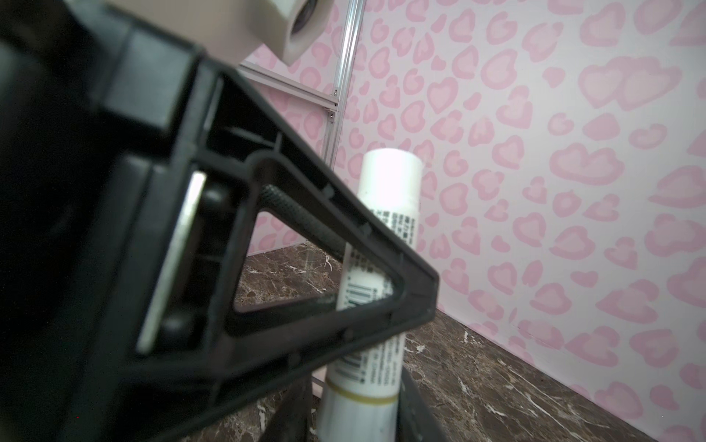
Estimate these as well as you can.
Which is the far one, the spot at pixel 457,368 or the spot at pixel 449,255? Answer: spot at pixel 449,255
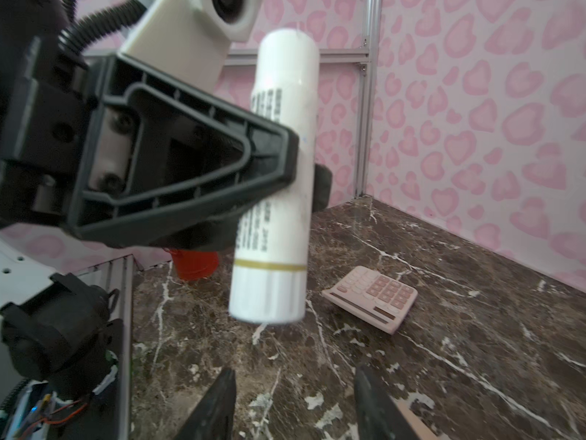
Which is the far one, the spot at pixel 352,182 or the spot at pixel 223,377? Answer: spot at pixel 352,182
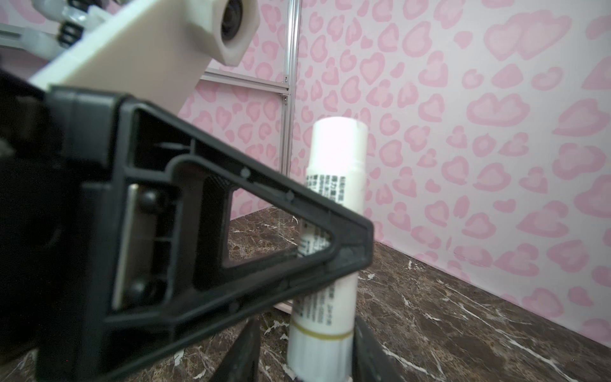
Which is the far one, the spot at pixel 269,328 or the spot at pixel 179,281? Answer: spot at pixel 269,328
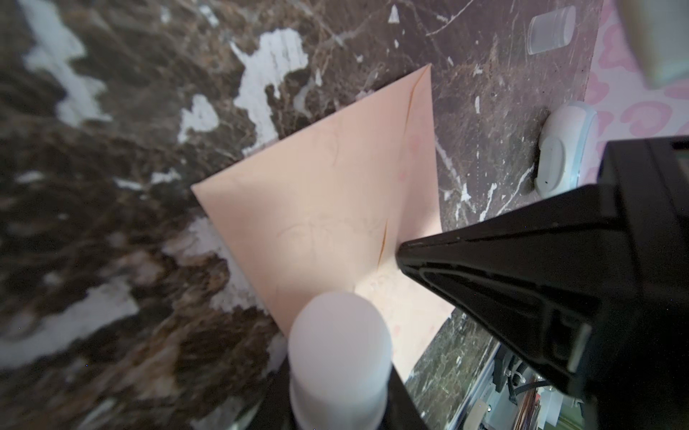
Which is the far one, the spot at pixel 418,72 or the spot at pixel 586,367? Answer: spot at pixel 418,72
